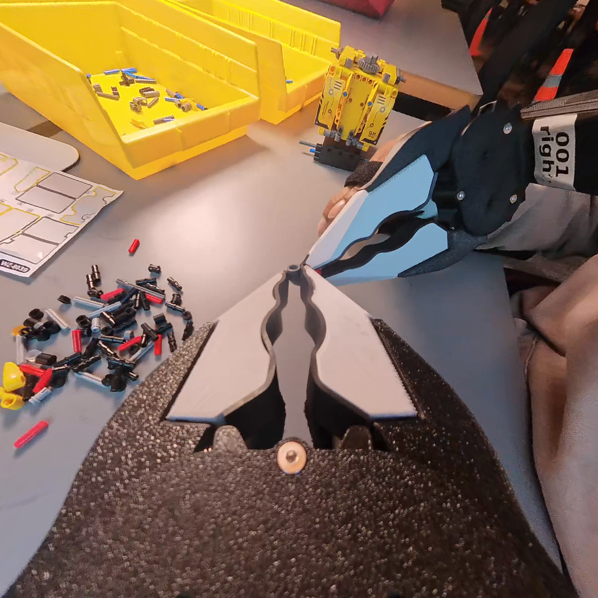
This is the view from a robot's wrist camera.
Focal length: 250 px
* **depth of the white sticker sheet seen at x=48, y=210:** 24.5 cm.
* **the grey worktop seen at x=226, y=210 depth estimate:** 29.1 cm.
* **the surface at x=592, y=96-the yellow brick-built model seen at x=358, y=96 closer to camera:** The surface at x=592, y=96.
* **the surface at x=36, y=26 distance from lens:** 32.9 cm.
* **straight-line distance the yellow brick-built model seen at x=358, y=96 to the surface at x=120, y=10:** 39.2 cm.
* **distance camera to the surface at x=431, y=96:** 50.3 cm.
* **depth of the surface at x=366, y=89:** 31.3 cm.
